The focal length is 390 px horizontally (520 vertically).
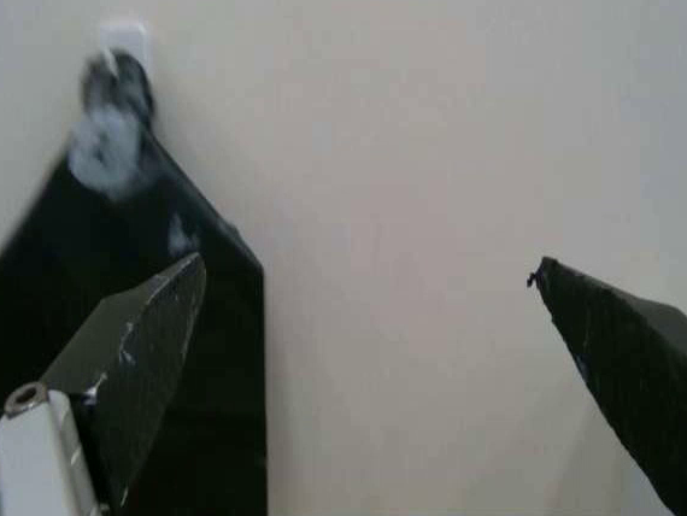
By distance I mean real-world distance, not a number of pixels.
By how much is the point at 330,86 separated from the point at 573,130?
28.3 cm

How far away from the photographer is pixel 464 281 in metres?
0.472

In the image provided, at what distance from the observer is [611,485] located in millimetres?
521

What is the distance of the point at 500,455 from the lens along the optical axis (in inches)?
19.86

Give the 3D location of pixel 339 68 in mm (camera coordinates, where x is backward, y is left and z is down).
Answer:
(-431, 5, -157)

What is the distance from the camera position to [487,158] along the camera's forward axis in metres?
0.456

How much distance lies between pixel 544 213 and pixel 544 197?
0.049 ft

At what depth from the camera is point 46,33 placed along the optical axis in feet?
1.333

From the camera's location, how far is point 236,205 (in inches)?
17.41

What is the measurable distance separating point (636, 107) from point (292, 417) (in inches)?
19.27

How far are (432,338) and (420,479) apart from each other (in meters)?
0.141

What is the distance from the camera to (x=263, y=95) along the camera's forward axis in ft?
1.409

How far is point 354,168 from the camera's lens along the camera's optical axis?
447 millimetres

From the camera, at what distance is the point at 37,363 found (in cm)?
38.7

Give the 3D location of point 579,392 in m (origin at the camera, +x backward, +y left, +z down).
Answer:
(-0.501, -0.297, 0.127)

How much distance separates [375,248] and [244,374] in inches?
7.16

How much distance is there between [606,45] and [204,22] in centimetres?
45.0

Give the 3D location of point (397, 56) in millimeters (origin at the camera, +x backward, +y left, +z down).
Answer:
(-434, -59, -167)
